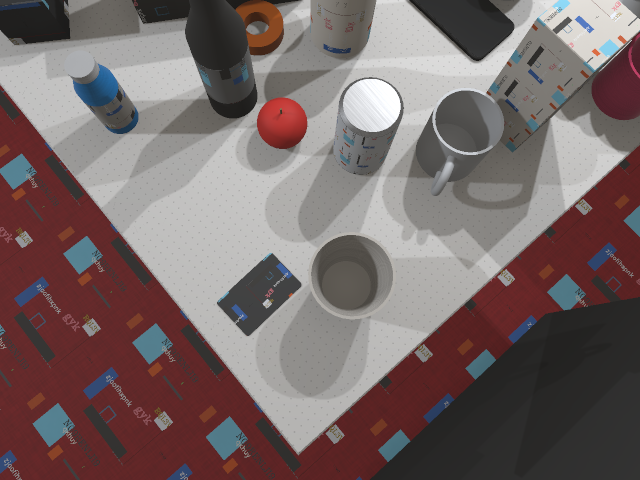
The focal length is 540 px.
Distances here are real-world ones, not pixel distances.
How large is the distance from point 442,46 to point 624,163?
1218 mm

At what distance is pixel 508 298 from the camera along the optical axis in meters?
1.541

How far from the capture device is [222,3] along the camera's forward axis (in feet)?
1.599

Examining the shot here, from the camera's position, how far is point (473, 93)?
0.587 m

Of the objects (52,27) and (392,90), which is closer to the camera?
(392,90)

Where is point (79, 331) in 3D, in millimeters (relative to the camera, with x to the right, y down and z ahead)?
(-666, 253, 1492)

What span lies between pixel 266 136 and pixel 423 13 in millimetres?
275

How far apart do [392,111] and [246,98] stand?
18.7 centimetres

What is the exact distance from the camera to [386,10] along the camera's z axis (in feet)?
2.304

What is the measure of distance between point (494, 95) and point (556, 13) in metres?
0.135

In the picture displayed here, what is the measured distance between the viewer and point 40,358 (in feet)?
4.835

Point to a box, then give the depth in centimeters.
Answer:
(558, 62), 50.1 centimeters

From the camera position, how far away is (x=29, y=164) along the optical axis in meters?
1.589

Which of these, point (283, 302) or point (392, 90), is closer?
point (392, 90)

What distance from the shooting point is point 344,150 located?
59.8 centimetres

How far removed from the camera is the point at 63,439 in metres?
1.431

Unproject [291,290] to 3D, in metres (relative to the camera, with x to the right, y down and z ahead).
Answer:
(-0.033, 0.058, 0.621)

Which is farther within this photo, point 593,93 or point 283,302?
point 593,93
